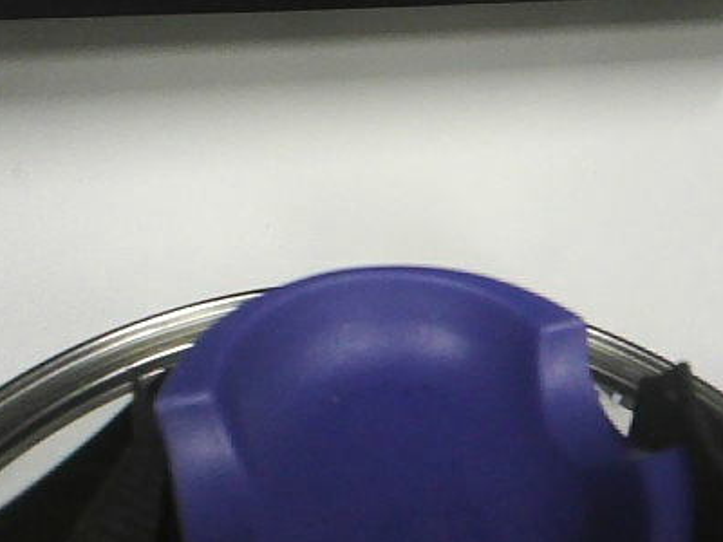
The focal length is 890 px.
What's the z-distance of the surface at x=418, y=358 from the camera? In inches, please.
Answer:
4.9 in
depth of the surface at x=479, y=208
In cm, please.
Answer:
44.4 cm
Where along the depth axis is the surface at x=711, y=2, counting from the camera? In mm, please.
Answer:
421 mm
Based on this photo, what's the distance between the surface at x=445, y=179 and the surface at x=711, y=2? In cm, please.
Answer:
15.9 cm
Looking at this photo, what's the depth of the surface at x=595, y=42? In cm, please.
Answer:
41.8 cm
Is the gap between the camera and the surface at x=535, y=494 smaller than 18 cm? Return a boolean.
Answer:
true
